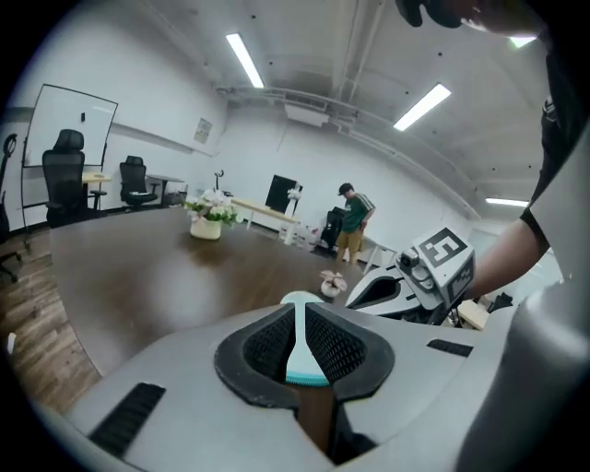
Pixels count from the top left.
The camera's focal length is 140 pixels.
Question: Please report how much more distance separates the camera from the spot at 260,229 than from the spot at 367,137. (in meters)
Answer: Estimated 0.99 m.

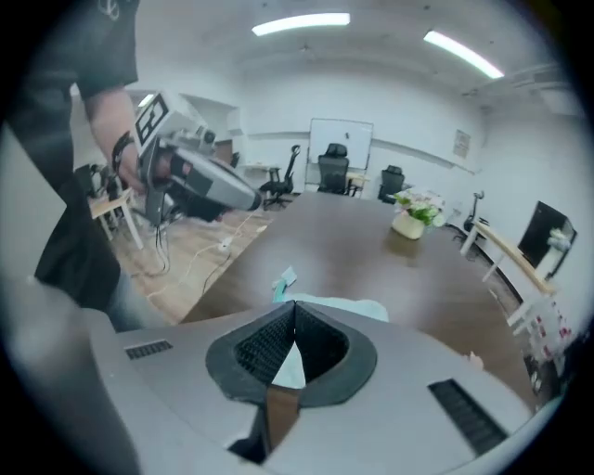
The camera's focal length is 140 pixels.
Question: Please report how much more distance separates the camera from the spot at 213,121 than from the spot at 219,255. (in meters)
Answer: Estimated 1.42 m.

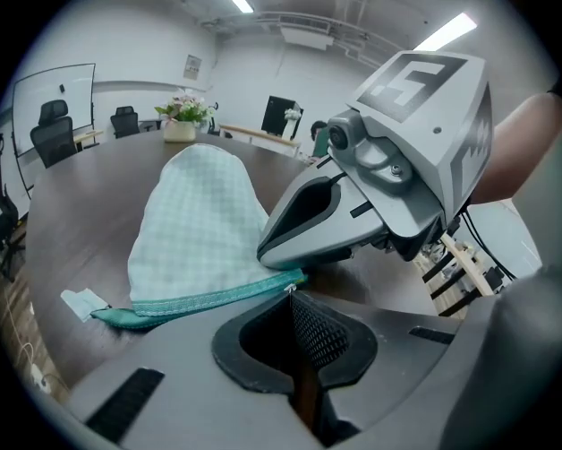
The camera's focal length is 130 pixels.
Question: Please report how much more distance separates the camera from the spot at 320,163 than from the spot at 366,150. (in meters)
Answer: Estimated 0.04 m.

